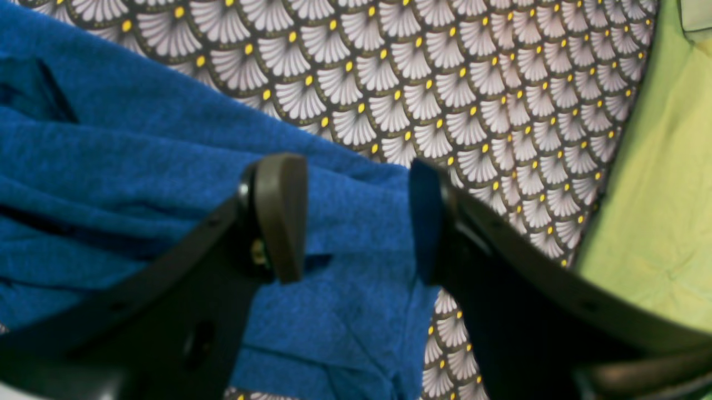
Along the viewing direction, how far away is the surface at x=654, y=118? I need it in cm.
Close to 27.2 centimetres.
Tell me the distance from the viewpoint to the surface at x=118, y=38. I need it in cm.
Its depth is about 15.9 centimetres.
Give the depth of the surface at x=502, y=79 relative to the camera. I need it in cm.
Its depth is about 23.1 centimetres.
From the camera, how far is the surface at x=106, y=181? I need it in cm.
I'd say 15.1 centimetres.
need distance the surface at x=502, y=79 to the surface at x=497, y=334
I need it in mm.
217 millimetres
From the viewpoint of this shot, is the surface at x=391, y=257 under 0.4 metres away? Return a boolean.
true
